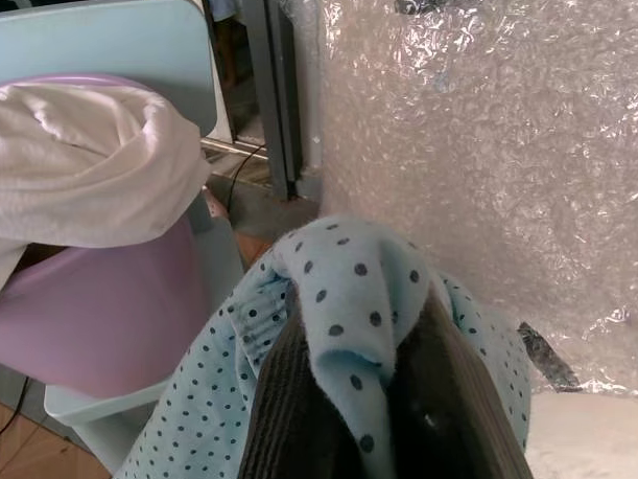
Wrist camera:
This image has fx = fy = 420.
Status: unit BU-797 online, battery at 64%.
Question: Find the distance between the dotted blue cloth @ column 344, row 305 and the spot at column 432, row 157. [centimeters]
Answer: 20.0 cm.

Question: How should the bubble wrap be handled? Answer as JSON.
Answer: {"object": "bubble wrap", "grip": "gentle", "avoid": "puncturing or tearing it"}

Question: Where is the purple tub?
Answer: The purple tub is on a pale blue plastic chair.

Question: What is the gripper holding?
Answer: A light blue cloth with dark dots.

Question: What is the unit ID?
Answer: BU-797

